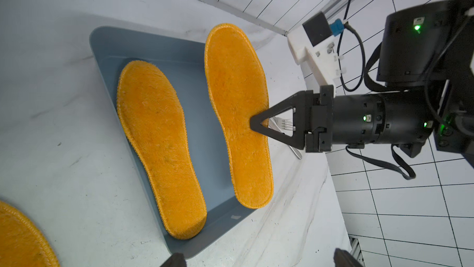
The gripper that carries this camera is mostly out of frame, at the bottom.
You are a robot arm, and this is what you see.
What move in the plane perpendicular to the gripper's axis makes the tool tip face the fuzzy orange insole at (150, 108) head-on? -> The offset is 13.3 centimetres left and 3.8 centimetres up.
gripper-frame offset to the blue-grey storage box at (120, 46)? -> Measured from the fingertips in the gripper frame, the blue-grey storage box at (120, 46) lies 16.7 centimetres left, 10.5 centimetres up and 19.3 centimetres forward.
